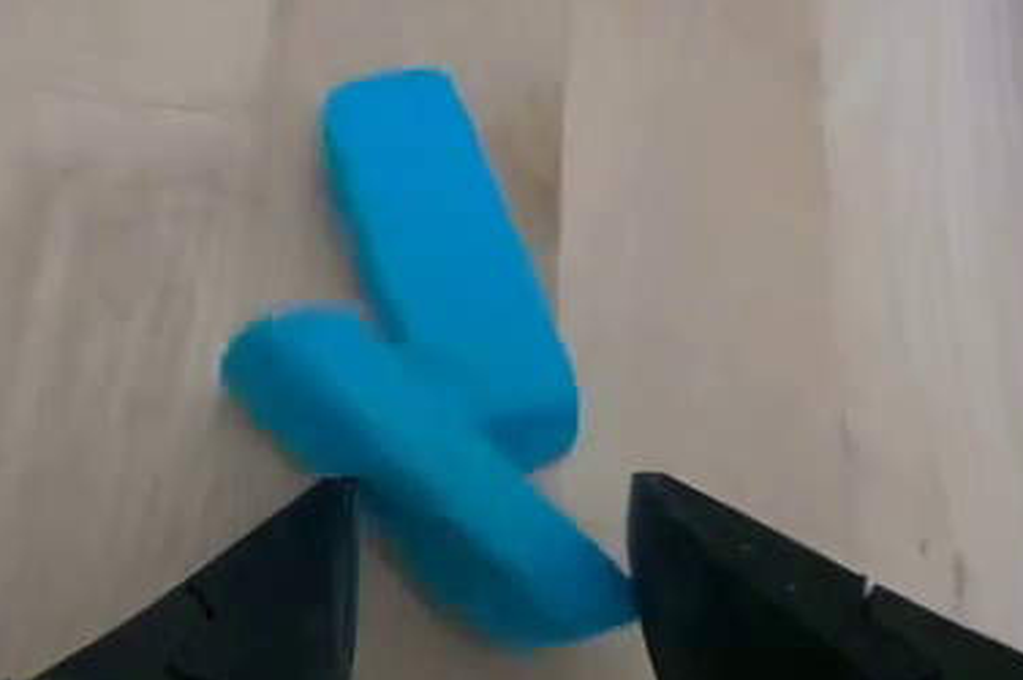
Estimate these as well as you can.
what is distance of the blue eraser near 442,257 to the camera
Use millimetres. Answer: 112
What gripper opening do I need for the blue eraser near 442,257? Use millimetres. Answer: 21
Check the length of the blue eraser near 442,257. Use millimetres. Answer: 56
